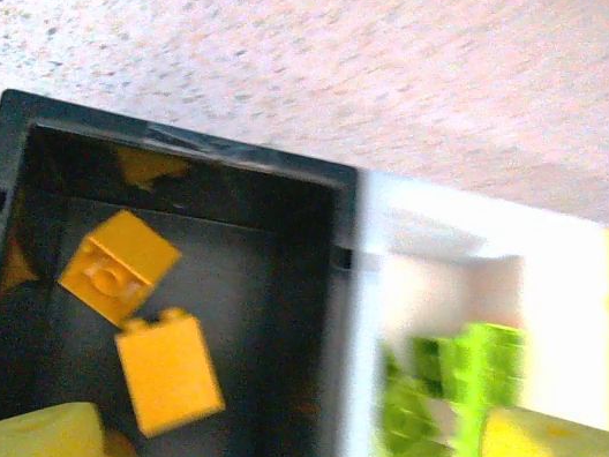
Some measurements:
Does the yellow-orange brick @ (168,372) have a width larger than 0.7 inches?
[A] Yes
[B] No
[A]
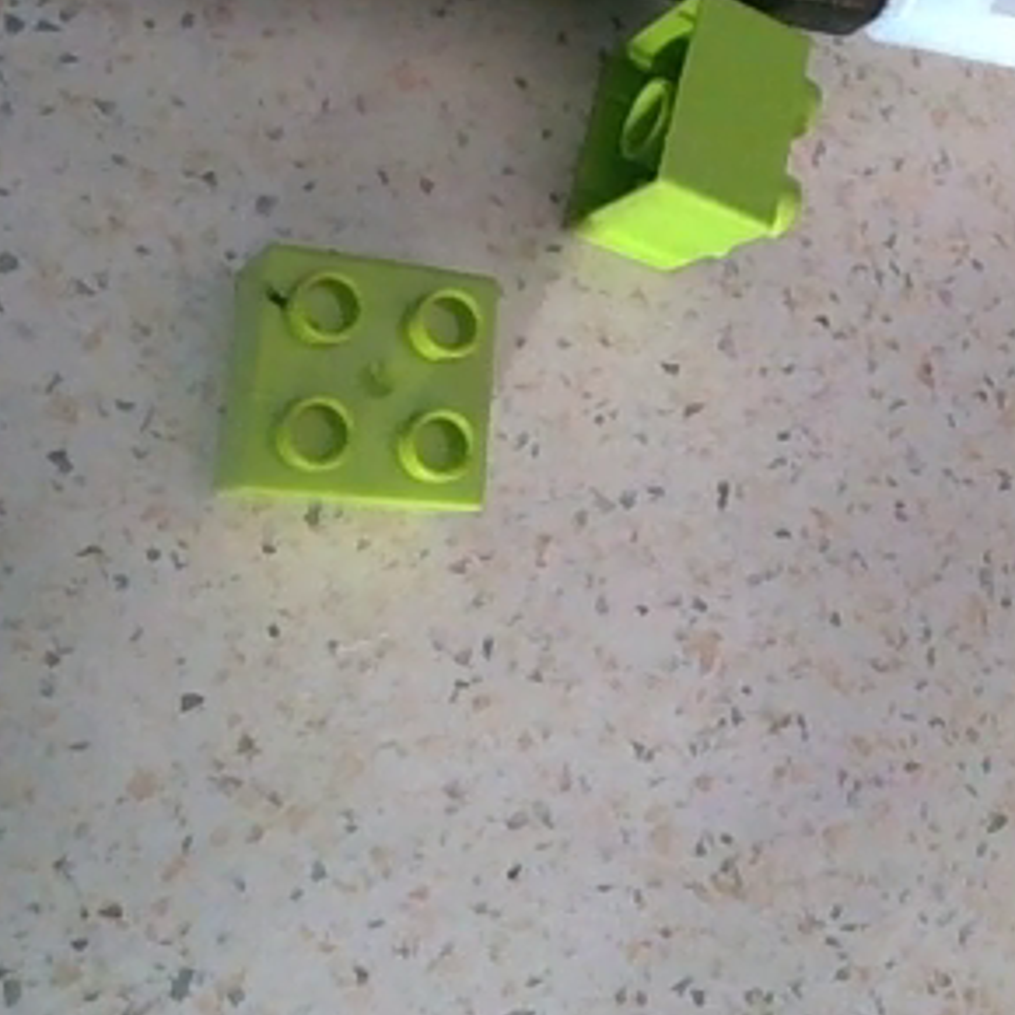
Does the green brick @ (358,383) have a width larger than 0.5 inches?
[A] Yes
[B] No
[A]
